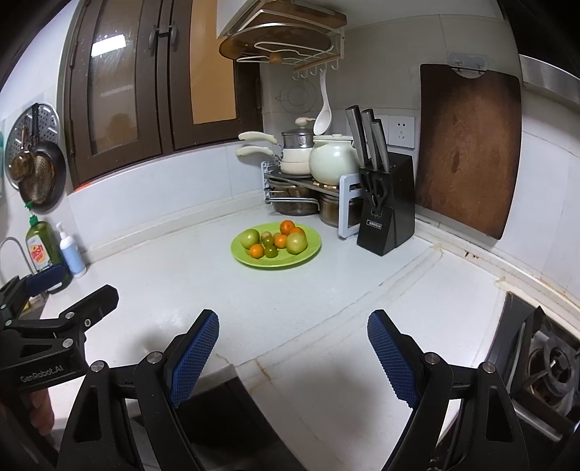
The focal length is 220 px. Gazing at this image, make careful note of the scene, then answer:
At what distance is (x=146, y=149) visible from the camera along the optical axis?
0.580 metres

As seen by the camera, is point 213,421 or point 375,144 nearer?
point 213,421

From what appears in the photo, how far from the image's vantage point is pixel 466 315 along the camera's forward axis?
30.9 centimetres

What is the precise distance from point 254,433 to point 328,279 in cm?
30.9

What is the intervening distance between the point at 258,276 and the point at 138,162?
1.913 ft

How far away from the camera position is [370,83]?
502mm

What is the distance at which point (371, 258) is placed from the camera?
491 mm

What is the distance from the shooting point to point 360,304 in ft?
1.219

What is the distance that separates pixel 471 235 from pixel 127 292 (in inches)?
33.55

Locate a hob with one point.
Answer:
(544, 358)

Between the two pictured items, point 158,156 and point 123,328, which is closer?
point 123,328

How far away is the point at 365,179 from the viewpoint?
45.0 centimetres

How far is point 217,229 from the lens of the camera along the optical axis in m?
0.675

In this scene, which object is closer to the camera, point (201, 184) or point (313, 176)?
point (313, 176)

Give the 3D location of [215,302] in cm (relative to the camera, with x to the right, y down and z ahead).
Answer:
(-14.4, 10.0, 38.9)

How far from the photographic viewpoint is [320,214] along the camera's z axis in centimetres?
67.1

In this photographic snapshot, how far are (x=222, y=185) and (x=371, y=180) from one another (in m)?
0.522

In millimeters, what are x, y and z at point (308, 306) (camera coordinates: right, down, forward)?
(27, 100, 377)
